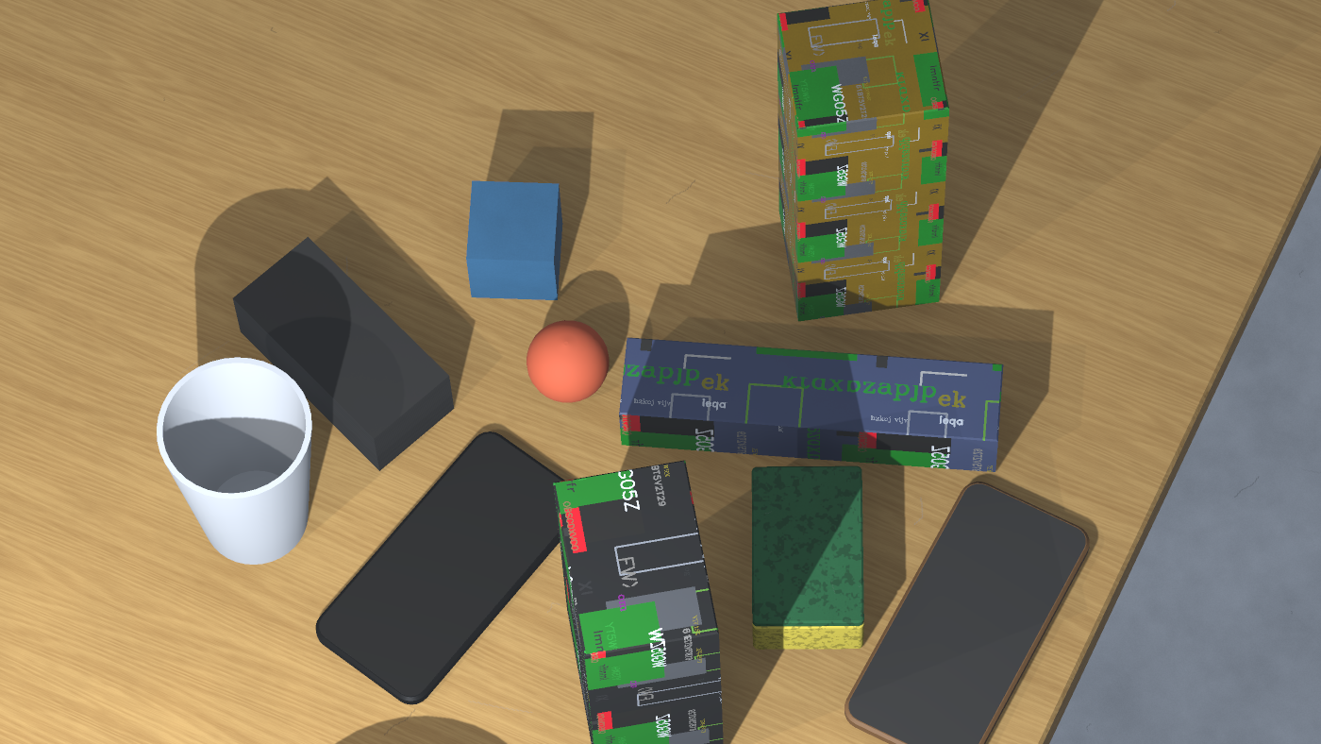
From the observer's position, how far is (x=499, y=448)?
8.582 feet

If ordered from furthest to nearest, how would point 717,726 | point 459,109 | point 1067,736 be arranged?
point 1067,736
point 459,109
point 717,726

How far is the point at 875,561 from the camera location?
2.59 meters

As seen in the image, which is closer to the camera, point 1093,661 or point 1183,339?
point 1183,339

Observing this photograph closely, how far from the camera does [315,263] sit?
8.624 feet

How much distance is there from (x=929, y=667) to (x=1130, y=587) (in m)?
0.86

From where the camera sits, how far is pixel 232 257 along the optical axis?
2.68 m

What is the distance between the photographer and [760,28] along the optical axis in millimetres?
2728

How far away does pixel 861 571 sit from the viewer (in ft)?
8.36

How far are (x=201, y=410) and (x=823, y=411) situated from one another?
0.32 metres

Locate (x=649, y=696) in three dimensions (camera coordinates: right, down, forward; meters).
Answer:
(-0.005, 0.157, 2.460)

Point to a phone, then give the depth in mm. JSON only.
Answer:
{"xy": [967, 621], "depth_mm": 2567}

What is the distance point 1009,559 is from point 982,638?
4.6 cm

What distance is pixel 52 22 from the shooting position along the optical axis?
8.992ft

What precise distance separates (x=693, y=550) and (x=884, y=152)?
0.744 feet

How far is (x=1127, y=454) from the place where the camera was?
261.4 cm

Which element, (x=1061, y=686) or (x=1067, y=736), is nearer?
(x=1061, y=686)

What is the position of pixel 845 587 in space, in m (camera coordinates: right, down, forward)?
(0.093, 0.108, 2.546)
